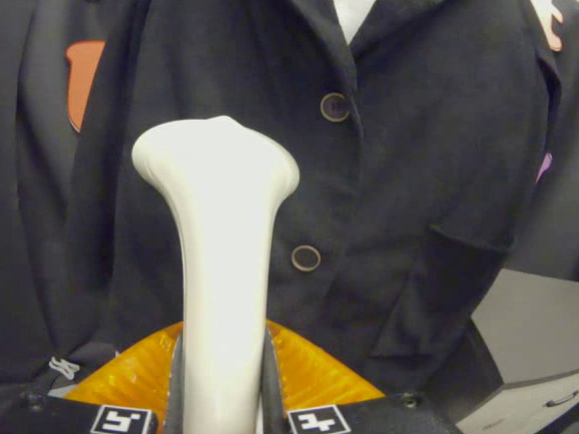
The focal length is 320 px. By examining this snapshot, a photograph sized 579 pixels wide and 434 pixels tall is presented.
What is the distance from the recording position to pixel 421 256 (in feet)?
0.821

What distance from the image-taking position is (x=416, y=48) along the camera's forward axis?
0.684 feet

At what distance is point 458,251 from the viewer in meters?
0.249

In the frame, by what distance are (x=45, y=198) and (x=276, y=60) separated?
0.867 metres

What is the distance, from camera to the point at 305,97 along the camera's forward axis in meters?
0.217

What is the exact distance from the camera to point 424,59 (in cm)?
21.2

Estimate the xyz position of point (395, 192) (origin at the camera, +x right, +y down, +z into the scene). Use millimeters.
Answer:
(83, -21, 239)

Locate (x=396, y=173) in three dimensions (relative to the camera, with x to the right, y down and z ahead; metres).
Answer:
(0.084, -0.037, 0.236)

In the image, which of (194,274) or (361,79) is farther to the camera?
(361,79)

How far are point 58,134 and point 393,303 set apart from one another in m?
0.857

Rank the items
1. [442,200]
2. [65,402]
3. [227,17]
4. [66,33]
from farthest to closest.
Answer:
[66,33]
[442,200]
[227,17]
[65,402]

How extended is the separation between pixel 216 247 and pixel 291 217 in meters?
0.118

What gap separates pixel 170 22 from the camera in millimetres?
199

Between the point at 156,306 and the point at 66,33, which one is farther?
the point at 66,33

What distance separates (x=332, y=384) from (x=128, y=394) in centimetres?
6.6

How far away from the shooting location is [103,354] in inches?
41.65

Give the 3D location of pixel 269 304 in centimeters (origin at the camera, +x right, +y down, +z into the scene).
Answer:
(-1.5, 8.3, 25.6)

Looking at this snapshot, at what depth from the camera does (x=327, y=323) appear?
266 mm

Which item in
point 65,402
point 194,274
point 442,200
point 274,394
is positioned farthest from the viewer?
point 442,200

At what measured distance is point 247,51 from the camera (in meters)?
0.207

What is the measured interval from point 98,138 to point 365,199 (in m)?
0.236

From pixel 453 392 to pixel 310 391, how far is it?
31.0 cm

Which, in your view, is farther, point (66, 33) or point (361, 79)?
point (66, 33)
